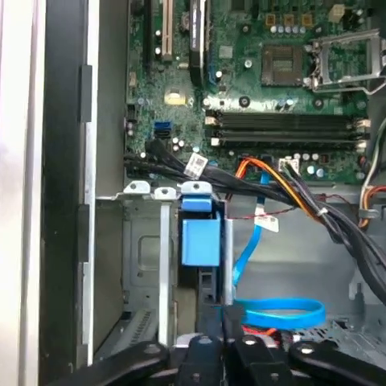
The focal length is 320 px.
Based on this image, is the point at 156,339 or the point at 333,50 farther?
the point at 333,50

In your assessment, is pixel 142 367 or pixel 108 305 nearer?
pixel 142 367

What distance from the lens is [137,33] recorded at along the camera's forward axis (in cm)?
32.9

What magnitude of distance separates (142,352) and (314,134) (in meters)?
0.270

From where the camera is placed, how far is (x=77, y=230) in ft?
0.561

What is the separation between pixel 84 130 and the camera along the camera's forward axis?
174 millimetres

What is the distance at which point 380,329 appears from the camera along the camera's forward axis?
290 mm

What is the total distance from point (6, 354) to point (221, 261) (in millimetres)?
299

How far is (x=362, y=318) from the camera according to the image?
0.326m

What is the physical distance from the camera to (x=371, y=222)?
28.6cm

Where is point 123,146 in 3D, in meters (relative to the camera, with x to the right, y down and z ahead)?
(-0.068, -0.046, 0.318)

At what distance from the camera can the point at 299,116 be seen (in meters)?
0.314

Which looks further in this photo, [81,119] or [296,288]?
[296,288]

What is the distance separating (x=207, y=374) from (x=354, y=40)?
33.6cm

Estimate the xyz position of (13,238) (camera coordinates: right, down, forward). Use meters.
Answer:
(-0.195, 0.049, 0.349)

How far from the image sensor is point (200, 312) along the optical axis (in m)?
0.164

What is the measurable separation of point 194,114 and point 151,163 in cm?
8.2

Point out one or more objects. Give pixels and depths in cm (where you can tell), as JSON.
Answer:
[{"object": "disk", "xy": [200, 240], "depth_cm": 18.1}, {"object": "cage walls", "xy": [143, 265], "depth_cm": 33.7}, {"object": "blue data cable", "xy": [275, 310]}]
